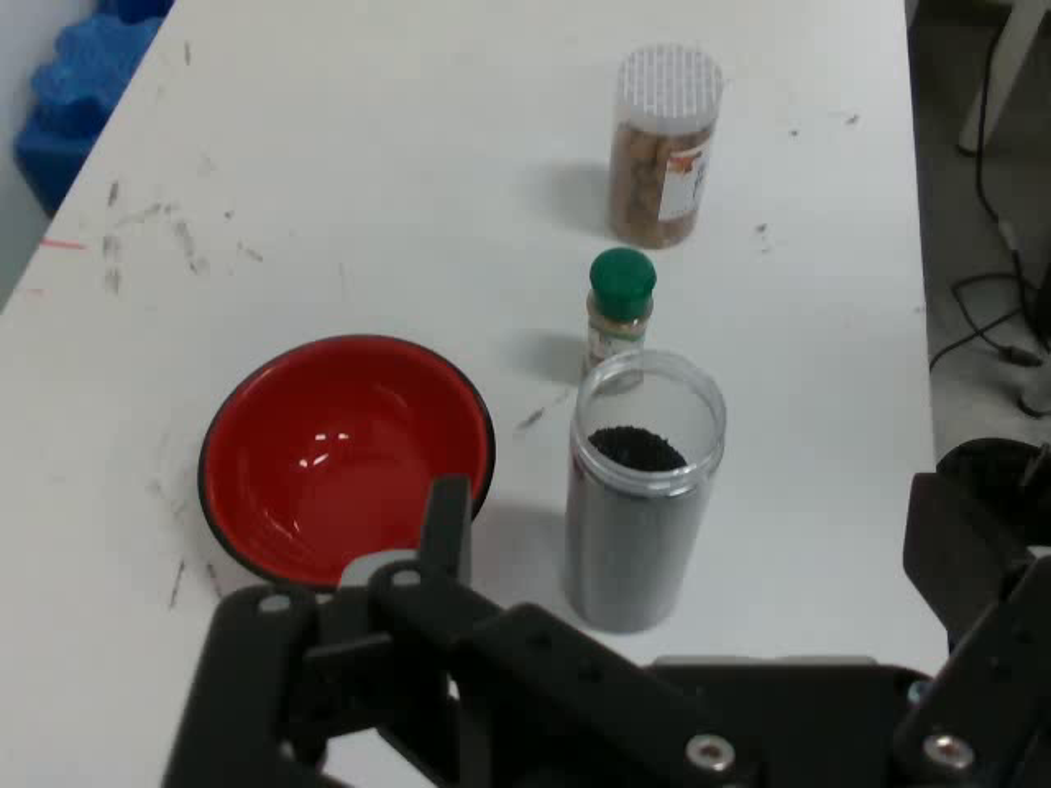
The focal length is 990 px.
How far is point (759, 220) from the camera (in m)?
0.691
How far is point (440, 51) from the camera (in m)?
0.790
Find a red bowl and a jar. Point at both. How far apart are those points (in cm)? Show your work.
Red bowl: pixel (325, 450), depth ≈ 58.6 cm
Jar: pixel (669, 82), depth ≈ 59.2 cm
Offset across the image ≈ 29.8 cm
Depth offset = 59.2 - 58.6 = 0.6 cm
Total distance = √(offset across the image² + depth offset²) = √(29.8² + 0.6²) = 29.8 cm
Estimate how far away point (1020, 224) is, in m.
1.507
